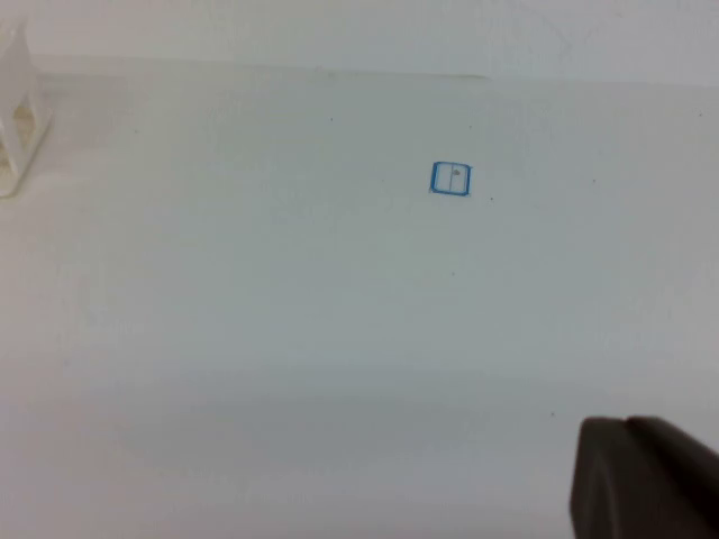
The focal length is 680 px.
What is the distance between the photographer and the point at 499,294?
0.296 meters

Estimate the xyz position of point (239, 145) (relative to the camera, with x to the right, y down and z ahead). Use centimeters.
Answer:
(-5.9, -7.1, 36.5)

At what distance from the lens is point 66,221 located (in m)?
0.313

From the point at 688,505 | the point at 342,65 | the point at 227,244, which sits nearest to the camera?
the point at 688,505

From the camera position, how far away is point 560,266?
311 millimetres

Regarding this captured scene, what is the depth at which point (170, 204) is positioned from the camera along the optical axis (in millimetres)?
326

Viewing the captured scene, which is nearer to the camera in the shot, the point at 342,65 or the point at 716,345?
the point at 716,345

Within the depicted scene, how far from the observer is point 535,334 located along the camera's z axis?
0.281 m

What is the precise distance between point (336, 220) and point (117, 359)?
0.120 meters

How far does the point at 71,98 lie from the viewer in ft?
1.275

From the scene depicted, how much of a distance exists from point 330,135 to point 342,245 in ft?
0.300

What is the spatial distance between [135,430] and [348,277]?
10.9 centimetres

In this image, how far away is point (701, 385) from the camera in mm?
267

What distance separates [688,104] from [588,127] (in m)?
0.076

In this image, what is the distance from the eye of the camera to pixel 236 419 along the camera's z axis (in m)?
0.243

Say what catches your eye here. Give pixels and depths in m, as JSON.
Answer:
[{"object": "rack", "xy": [21, 118], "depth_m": 0.363}]

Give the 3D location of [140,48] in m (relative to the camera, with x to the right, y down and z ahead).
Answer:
(-0.129, -0.141, 0.421)

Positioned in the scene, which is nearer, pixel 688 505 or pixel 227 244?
pixel 688 505
